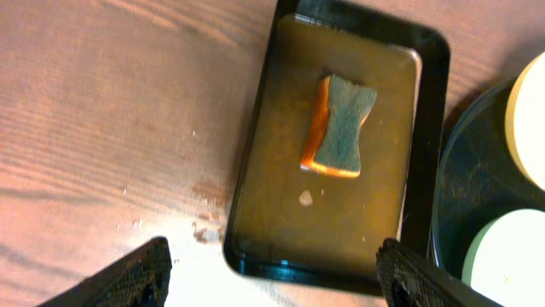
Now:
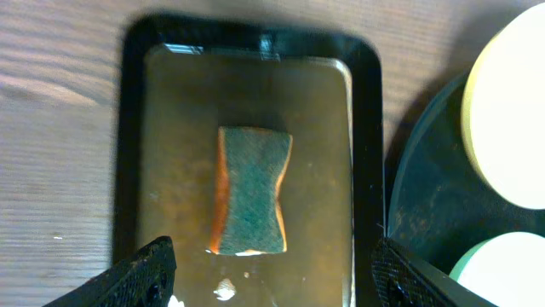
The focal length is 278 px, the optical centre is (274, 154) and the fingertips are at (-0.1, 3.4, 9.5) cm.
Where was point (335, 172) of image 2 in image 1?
[398, 132]
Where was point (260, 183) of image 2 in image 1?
[349, 120]
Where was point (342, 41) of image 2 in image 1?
[423, 32]
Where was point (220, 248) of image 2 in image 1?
[315, 158]
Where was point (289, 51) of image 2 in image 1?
[380, 36]
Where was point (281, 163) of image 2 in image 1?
[367, 108]
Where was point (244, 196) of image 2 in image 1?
[337, 126]
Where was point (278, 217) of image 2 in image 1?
[357, 148]
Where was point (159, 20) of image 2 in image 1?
out of view
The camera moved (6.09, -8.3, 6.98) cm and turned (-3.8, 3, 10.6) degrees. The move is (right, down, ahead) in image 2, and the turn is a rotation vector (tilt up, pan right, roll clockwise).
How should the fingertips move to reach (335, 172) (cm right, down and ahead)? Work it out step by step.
Match in image 1: (398, 132)
Lens distortion: small
Corrected for the turn = (398, 132) rotated by (3.8, -3, -10.6) degrees = (374, 93)
Shift in y = 93 - 172 = -79 px
Pixels from centre = 93 - 154 = -61 px
Depth = (focal length * move down - pixels from centre * move ahead) / shift = (278 * (-8.3) - (-61) * 6.98) / (-79) = (-2307.4 - (-425.78)) / (-79) = -1881.62 / (-79) = 23.8 cm
Right of the camera = (x - centre x) * depth / focal length = (335 - 274) * 23.8 / 278 = 5.2 cm
Down from the camera = (y - centre y) * depth / focal length = (172 - 154) * 23.8 / 278 = 1.5 cm
Offset = (right, down, depth) - fingertips = (5.2, 1.5, 23.8) - (-0.1, 3.4, 9.5) = (5.3, -1.9, 14.3) cm
Would the fingertips close on that exact spot? no
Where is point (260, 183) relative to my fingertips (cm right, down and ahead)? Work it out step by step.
Match in image 1: (349, 120)
Lens distortion: small
Corrected for the turn = (349, 120) rotated by (3.8, -3, -10.6) degrees = (325, 90)
Shift in y = 90 - 183 = -93 px
Pixels from centre = 90 - 154 = -64 px
Depth = (focal length * move down - pixels from centre * move ahead) / shift = (278 * (-8.3) - (-64) * 6.98) / (-93) = (-2307.4 - (-446.72)) / (-93) = -1860.68 / (-93) = 20.0 cm
Right of the camera = (x - centre x) * depth / focal length = (260 - 274) * 20.0 / 278 = -1.0 cm
Down from the camera = (y - centre y) * depth / focal length = (183 - 154) * 20.0 / 278 = 2.1 cm
Offset = (right, down, depth) - fingertips = (-1.0, 2.1, 20.0) - (-0.1, 3.4, 9.5) = (-0.9, -1.3, 10.5) cm
Would the fingertips close on that exact spot? no
